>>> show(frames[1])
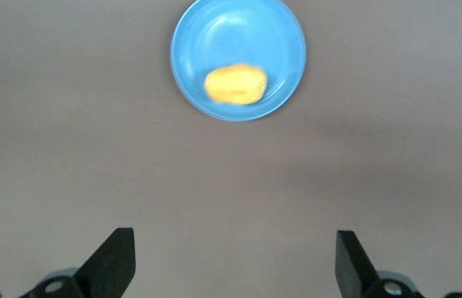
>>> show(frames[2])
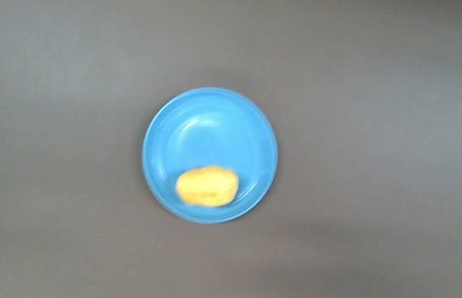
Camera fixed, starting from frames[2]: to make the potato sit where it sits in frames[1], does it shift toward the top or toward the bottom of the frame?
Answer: toward the top
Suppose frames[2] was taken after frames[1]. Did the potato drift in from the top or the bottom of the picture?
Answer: the top
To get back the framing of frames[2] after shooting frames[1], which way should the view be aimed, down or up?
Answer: up
